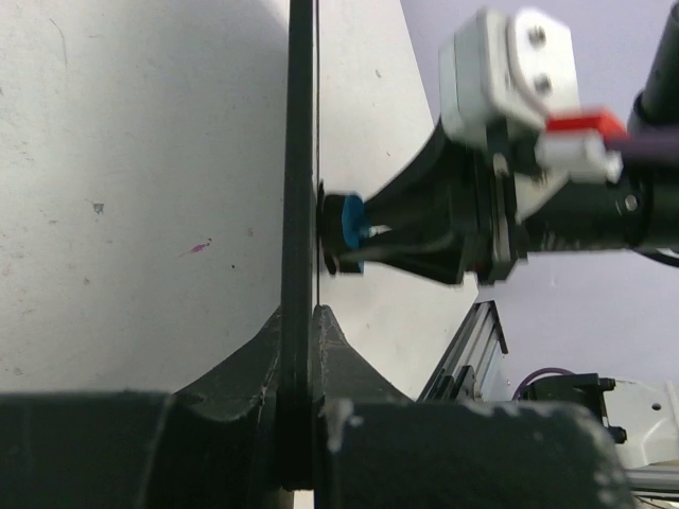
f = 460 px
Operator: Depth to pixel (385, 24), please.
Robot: 0.569m
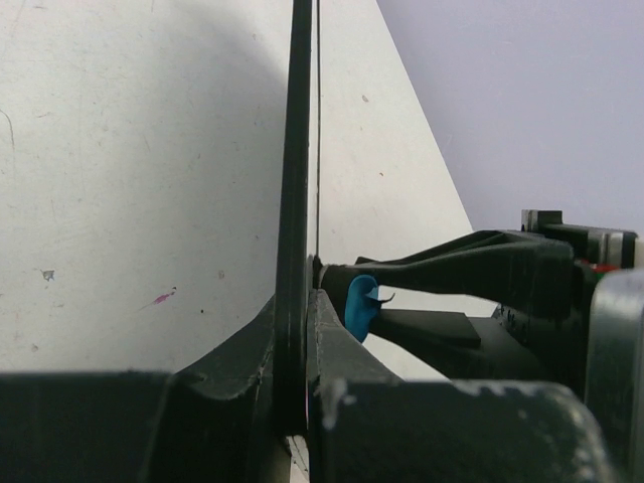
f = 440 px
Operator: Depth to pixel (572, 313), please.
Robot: 0.134m
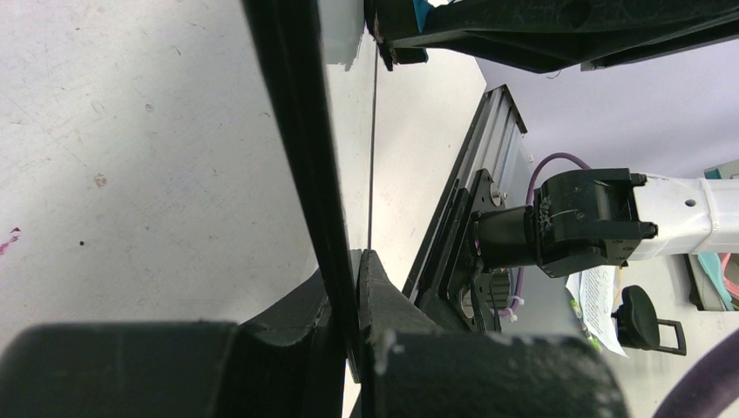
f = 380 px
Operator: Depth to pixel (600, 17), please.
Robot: 0.114m
